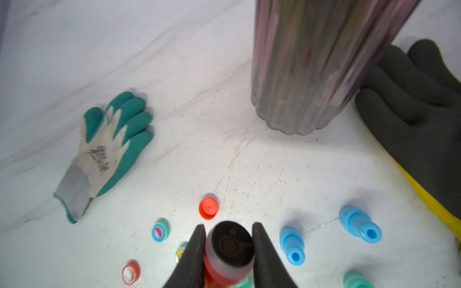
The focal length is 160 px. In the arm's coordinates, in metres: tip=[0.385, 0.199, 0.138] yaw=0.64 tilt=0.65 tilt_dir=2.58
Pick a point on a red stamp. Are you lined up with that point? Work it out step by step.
Red stamp: at (229, 259)
Where the gripper would land if it went straight down: (228, 232)
Error right in the picture ≈ 0.007 m
Error up in the picture ≈ -0.001 m
Picture right, in the arm's axes = (cos(yaw), sin(yaw)) = (cos(0.64), sin(0.64)) = (0.802, 0.597)
Picture up, in the arm's axes = (-sin(yaw), cos(yaw)) = (-0.597, 0.802)
Move = error right × picture right + error up × picture up = 0.007 × (0.802, 0.597) + (-0.001) × (-0.597, 0.802) = (0.006, 0.003) m
New position = tip + move = (0.385, 0.199) + (0.006, 0.003) = (0.391, 0.202) m
Length of the move = √(0.006² + 0.003²) = 0.007 m
Lined up (within 0.02 m)? 0.007 < 0.02, so yes
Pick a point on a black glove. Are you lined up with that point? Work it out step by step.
Black glove: at (412, 112)
Where the gripper would land if it went straight down: (228, 232)
Error right in the picture ≈ 0.161 m
Error up in the picture ≈ 0.086 m
Picture right, in the arm's axes = (cos(yaw), sin(yaw)) = (cos(0.64), sin(0.64)) = (0.802, 0.597)
Picture up, in the arm's axes = (-sin(yaw), cos(yaw)) = (-0.597, 0.802)
Move = error right × picture right + error up × picture up = 0.161 × (0.802, 0.597) + 0.086 × (-0.597, 0.802) = (0.078, 0.165) m
New position = tip + move = (0.385, 0.199) + (0.078, 0.165) = (0.463, 0.364) m
Length of the move = √(0.078² + 0.165²) = 0.183 m
Lined up (within 0.02 m)? 0.183 ≥ 0.02, so no
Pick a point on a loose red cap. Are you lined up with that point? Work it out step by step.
Loose red cap: at (208, 208)
Where the gripper would land if it went straight down: (228, 232)
Error right in the picture ≈ -0.062 m
Error up in the picture ≈ -0.019 m (measured parallel to the ground, though from here the point appears above the landing spot)
Picture right, in the arm's axes = (cos(yaw), sin(yaw)) = (cos(0.64), sin(0.64)) = (0.802, 0.597)
Picture up, in the arm's axes = (-sin(yaw), cos(yaw)) = (-0.597, 0.802)
Move = error right × picture right + error up × picture up = -0.062 × (0.802, 0.597) + (-0.019) × (-0.597, 0.802) = (-0.038, -0.052) m
New position = tip + move = (0.385, 0.199) + (-0.038, -0.052) = (0.347, 0.147) m
Length of the move = √((-0.038)² + (-0.052)²) = 0.064 m
Lined up (within 0.02 m)? 0.064 ≥ 0.02, so no
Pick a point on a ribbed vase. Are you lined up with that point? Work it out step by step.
Ribbed vase: at (311, 74)
Where the gripper would land if it went straight down: (228, 232)
Error right in the picture ≈ 0.049 m
Error up in the picture ≈ 0.084 m
Picture right, in the arm's axes = (cos(yaw), sin(yaw)) = (cos(0.64), sin(0.64)) = (0.802, 0.597)
Picture up, in the arm's axes = (-sin(yaw), cos(yaw)) = (-0.597, 0.802)
Move = error right × picture right + error up × picture up = 0.049 × (0.802, 0.597) + 0.084 × (-0.597, 0.802) = (-0.011, 0.097) m
New position = tip + move = (0.385, 0.199) + (-0.011, 0.097) = (0.374, 0.296) m
Length of the move = √((-0.011)² + 0.097²) = 0.098 m
Lined up (within 0.02 m)? 0.098 ≥ 0.02, so no
